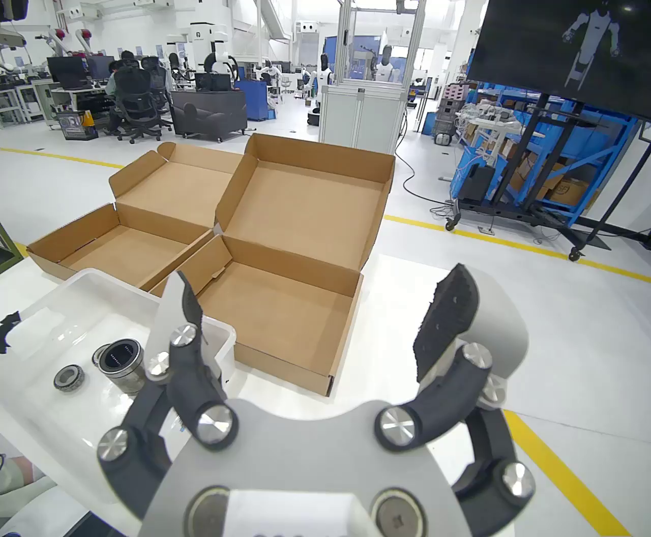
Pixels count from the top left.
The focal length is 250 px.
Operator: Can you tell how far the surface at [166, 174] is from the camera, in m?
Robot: 0.67 m.
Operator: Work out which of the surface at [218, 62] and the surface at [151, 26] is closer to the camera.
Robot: The surface at [218, 62].
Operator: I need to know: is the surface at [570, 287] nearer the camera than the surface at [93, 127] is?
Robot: Yes.
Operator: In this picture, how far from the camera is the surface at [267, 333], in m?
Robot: 0.42 m.
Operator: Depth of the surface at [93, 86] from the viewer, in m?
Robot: 3.05 m.
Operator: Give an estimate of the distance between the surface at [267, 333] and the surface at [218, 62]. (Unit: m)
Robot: 3.78 m.
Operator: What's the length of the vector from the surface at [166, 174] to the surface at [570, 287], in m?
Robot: 2.23 m.
